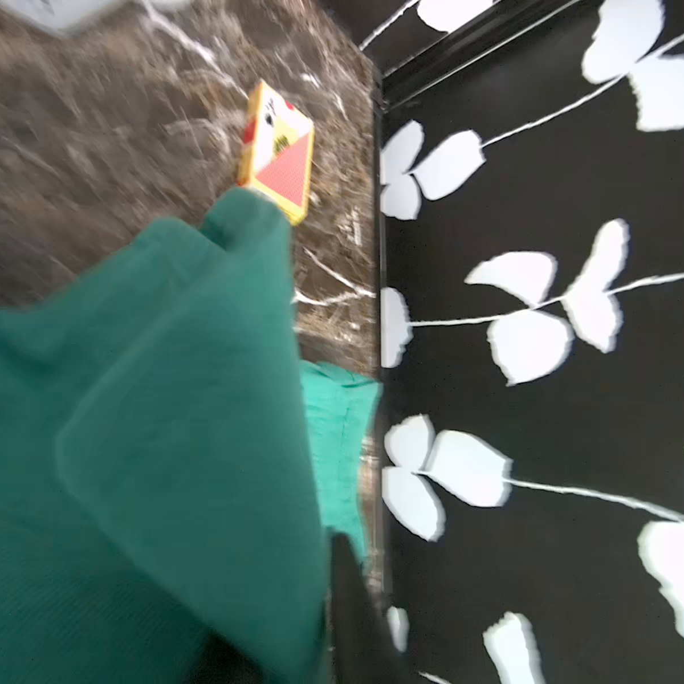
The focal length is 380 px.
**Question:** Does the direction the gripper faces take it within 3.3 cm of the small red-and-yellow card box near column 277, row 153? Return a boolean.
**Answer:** false

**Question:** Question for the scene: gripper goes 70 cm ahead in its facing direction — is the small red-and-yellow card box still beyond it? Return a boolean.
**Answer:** false

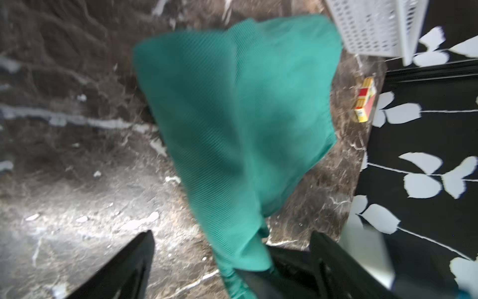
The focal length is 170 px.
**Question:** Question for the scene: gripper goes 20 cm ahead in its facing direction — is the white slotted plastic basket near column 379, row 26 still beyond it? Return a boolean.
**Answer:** true

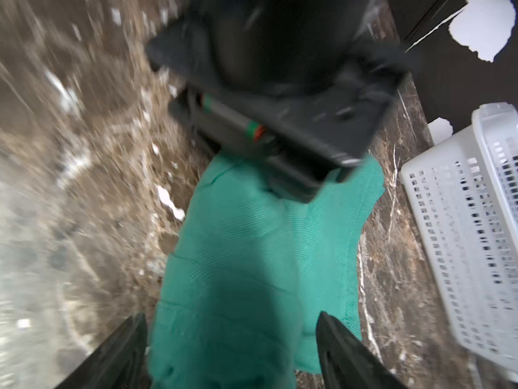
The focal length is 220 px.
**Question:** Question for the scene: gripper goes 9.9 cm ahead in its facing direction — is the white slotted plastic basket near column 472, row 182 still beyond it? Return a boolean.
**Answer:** true

